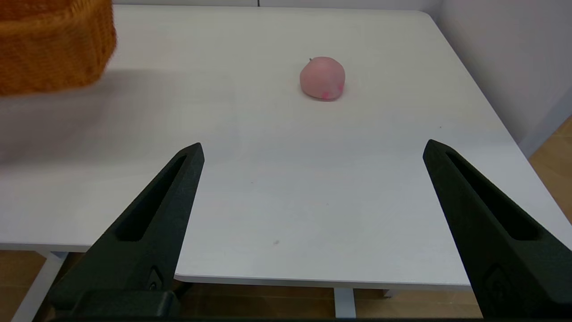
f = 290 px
Prompt: Determine whether the peach located at column 323, row 78 is wider than 0.03 m. (Y/N)
Response: Y

Prompt: Report the depth value at the peach located at column 323, row 78. Give it in m.
Response: 0.395

